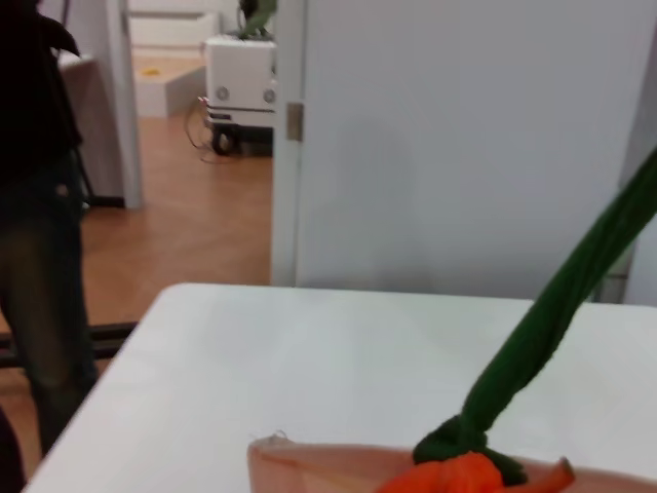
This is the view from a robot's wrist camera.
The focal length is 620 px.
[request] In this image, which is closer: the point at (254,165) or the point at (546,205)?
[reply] the point at (546,205)
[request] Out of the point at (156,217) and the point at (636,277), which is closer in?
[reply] the point at (636,277)
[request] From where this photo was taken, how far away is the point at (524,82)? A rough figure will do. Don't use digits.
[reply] seven hundred twenty-three millimetres
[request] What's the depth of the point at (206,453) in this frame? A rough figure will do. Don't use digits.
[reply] four hundred ninety-three millimetres
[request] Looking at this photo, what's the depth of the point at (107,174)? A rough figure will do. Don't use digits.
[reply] two thousand six hundred twenty-two millimetres
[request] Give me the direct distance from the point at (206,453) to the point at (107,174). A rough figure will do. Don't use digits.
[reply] two thousand three hundred forty-two millimetres
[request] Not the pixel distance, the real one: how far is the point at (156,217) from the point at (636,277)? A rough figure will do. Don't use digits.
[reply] two thousand two hundred seventy-five millimetres
